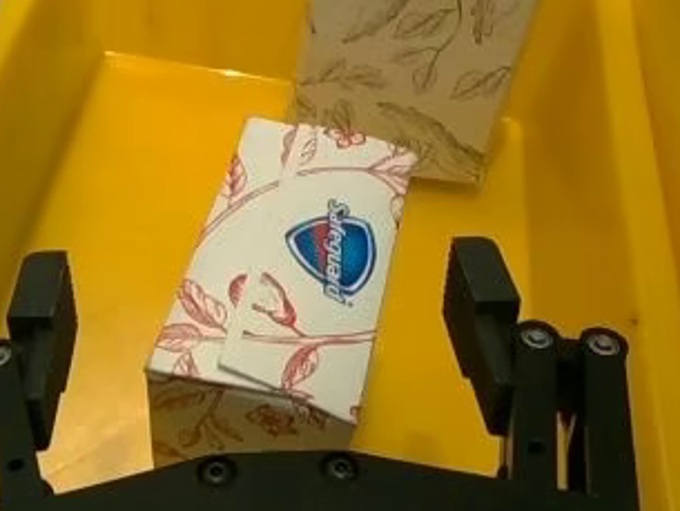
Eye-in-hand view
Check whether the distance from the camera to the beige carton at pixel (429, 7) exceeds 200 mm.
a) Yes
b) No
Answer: a
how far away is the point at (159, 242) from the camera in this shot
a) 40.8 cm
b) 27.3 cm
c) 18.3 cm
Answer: b
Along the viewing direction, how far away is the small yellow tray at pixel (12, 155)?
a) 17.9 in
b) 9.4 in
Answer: b
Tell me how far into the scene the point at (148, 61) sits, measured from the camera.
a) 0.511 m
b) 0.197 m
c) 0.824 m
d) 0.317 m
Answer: d
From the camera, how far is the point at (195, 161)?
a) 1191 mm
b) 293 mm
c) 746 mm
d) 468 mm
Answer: b
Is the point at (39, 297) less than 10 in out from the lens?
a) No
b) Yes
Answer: b
